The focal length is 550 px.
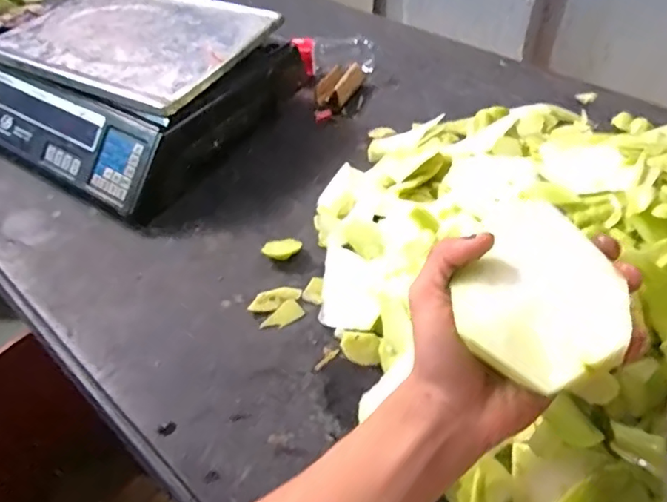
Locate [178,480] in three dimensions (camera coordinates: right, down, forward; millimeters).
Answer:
(-115, 168, 418)

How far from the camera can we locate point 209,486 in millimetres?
412

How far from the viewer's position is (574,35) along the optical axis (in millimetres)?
1417

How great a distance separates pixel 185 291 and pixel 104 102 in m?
0.242

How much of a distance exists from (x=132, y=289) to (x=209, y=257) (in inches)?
3.17

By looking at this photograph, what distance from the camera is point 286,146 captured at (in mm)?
680

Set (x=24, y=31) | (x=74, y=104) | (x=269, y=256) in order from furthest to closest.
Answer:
1. (x=24, y=31)
2. (x=74, y=104)
3. (x=269, y=256)

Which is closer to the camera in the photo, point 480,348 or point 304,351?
point 480,348

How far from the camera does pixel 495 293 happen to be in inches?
12.10

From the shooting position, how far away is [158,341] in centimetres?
49.5

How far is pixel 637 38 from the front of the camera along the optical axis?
1.368 m

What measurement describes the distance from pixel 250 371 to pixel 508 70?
0.609 m

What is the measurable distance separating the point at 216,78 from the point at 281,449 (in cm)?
40.8

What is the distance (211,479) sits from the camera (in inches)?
16.29

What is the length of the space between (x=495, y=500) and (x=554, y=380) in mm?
153

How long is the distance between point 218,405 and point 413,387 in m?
0.195

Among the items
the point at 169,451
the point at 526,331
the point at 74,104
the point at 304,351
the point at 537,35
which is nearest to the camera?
the point at 526,331

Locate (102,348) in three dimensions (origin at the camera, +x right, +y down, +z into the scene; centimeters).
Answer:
(-20.6, 8.5, 49.3)

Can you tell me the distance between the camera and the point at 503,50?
144.8 centimetres

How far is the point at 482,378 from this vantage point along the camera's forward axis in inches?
12.18

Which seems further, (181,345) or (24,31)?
(24,31)

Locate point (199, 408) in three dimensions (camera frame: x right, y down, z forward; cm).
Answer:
(-10.8, 12.5, 45.0)

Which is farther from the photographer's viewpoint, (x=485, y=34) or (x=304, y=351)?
(x=485, y=34)
